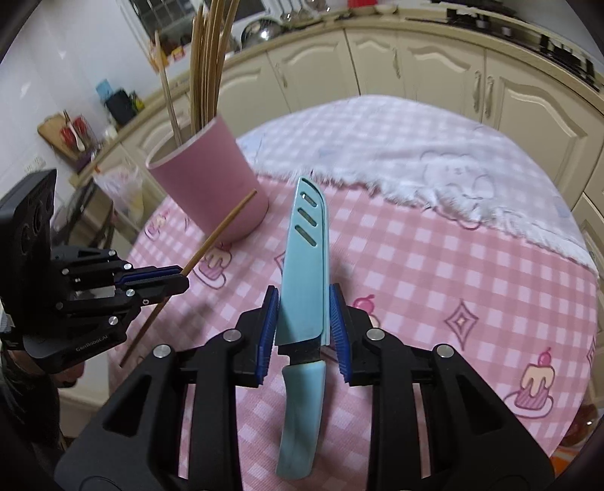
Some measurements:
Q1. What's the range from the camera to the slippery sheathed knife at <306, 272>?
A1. 121 mm

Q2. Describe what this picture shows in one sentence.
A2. In a kitchen, black grippers are at work over a table with a checked cloth, one near a light blue sheathed knife and another at a thin wooden stick beside a pink cup of similar sticks.

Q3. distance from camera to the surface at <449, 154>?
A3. 203 mm

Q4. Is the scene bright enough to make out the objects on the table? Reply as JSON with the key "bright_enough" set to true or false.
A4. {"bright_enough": true}

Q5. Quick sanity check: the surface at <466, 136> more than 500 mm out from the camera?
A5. no

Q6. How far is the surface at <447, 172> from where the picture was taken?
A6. 188 mm

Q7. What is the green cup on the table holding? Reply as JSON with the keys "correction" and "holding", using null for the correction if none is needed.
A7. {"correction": "The cup is pink, not green.", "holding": "thin wooden sticks"}

